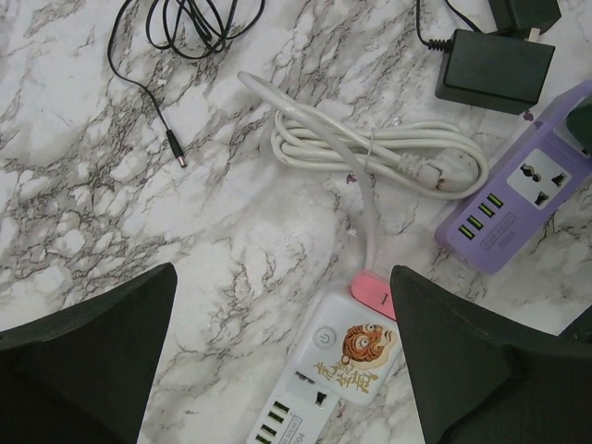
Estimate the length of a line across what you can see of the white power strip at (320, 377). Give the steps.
Actual size ≈ 5.3 cm
Opposite edges: (289, 359), (366, 404)
Apparent size = √((366 - 289)² + (404 - 359)²) = 89 px
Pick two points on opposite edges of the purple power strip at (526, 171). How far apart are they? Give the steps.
Actual size ≈ 5.3 cm
Opposite edges: (506, 153), (561, 203)
Apparent size = √((561 - 506)² + (203 - 153)²) = 74 px
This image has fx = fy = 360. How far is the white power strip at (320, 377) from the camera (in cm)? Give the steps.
Depth = focal length × actual size / apparent size = 360 × 5.3 / 89 = 21.4 cm
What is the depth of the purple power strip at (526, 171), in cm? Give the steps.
Depth = focal length × actual size / apparent size = 360 × 5.3 / 74 = 25.8 cm
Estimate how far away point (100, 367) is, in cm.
9.2
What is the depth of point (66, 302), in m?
0.34
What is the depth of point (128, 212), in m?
0.34
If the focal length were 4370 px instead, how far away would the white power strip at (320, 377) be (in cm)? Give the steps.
Depth = focal length × actual size / apparent size = 4370 × 5.3 / 89 = 260.2 cm
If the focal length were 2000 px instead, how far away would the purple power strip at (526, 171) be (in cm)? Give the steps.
Depth = focal length × actual size / apparent size = 2000 × 5.3 / 74 = 143.2 cm
